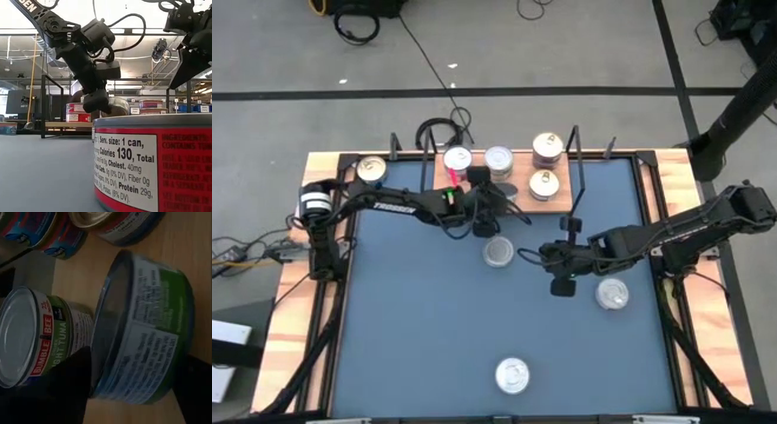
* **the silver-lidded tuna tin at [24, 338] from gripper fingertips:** 9 centimeters
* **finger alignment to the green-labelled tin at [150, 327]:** right: 0 centimeters, up: 3 centimeters
